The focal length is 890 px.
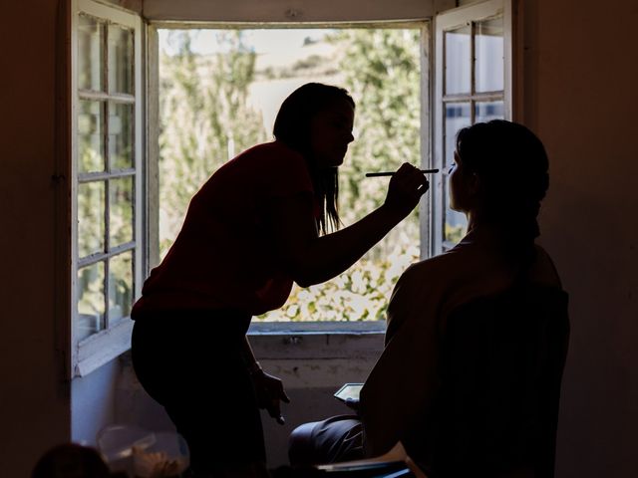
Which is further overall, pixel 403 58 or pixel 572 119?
pixel 403 58

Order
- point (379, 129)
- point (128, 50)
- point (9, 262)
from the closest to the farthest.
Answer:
point (9, 262), point (128, 50), point (379, 129)

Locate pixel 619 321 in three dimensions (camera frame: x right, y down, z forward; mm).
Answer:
(856, 234, 2535)

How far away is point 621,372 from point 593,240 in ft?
1.27

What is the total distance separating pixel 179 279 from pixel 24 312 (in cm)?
81

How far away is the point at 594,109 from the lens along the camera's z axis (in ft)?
8.41

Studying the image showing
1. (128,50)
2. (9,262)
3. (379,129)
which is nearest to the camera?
(9,262)

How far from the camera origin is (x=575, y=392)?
8.80ft

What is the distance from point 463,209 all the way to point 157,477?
3.19ft

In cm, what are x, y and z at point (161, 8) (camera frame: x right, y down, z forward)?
(-55, -81, 312)

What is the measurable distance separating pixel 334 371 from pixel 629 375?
3.47ft

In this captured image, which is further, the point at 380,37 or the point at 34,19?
the point at 380,37

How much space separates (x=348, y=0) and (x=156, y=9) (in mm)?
676

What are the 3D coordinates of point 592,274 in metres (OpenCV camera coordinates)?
(0.80, 0.10, 2.60)

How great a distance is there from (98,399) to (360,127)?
114 inches

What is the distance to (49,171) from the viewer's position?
2.56 meters

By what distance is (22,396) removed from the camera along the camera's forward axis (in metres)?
2.51

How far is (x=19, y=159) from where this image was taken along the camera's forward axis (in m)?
2.46

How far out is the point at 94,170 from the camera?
287 cm

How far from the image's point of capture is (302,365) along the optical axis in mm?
3178

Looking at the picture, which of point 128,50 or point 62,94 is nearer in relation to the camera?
point 62,94

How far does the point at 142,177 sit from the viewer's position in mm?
3191

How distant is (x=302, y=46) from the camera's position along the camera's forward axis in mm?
5234
